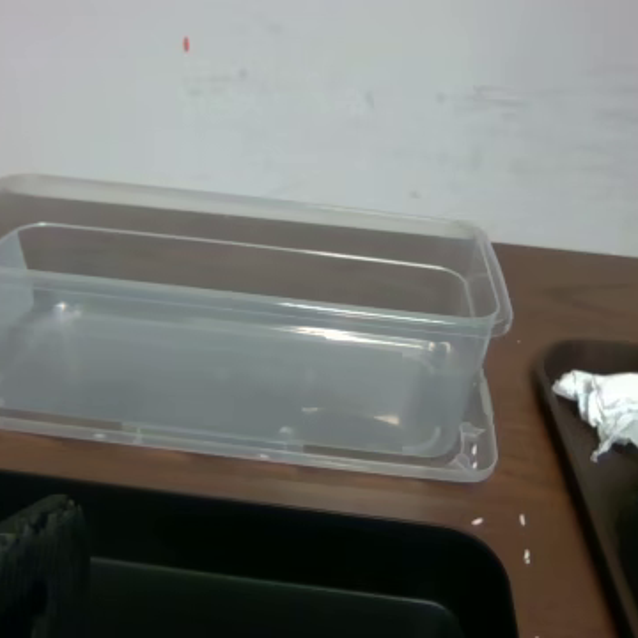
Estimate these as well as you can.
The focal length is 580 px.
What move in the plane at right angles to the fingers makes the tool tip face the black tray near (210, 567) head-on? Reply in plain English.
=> Depth aside, aligning with the black tray near (210, 567) needs a move of 6.3cm left and 14.4cm down.
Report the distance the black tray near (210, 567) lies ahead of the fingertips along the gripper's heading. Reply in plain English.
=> Moving straight along its axis, the tool tip reaches the level of the black tray near (210, 567) after 11.4cm.
